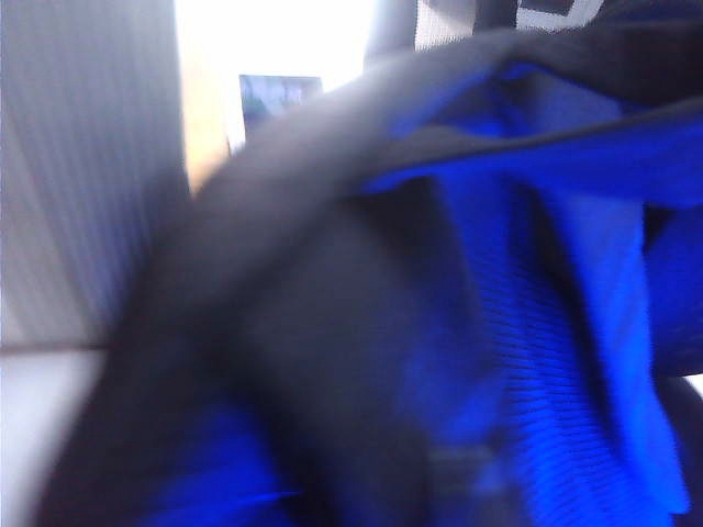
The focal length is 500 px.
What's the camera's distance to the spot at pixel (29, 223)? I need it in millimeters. about 133mm
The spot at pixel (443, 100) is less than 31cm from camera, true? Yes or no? yes
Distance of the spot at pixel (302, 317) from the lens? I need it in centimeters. about 8cm
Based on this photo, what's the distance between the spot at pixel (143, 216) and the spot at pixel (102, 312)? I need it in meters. about 0.04m
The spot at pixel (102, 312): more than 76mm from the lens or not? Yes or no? yes
